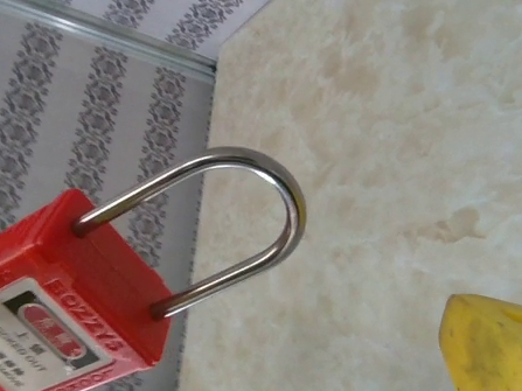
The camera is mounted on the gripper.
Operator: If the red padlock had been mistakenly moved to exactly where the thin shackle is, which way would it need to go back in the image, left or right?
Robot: Left
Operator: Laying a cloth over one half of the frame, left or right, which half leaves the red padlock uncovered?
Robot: Right
